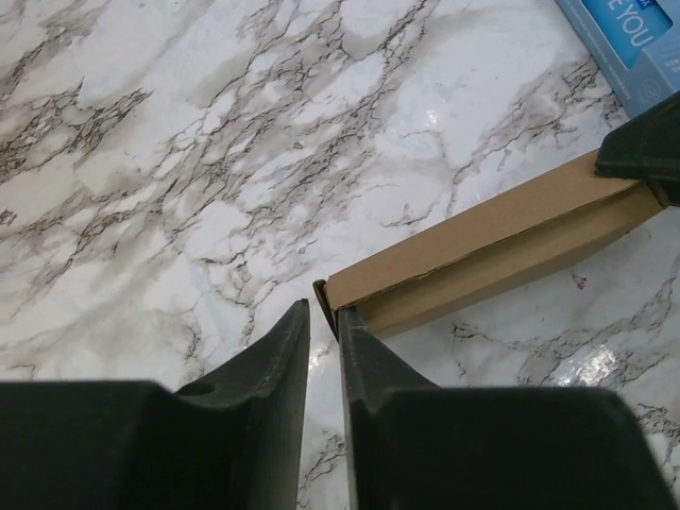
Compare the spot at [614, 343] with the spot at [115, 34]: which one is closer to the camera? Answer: The spot at [614, 343]
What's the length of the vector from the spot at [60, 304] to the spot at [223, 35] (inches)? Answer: 8.4 in
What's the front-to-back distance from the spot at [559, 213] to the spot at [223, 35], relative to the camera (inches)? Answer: 5.8 in
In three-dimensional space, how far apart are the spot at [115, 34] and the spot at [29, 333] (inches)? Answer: 8.8 in
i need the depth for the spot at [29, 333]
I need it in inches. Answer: 9.9 in
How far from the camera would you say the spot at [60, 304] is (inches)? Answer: 10.0 in
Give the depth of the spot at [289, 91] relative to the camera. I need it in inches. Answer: 10.9 in
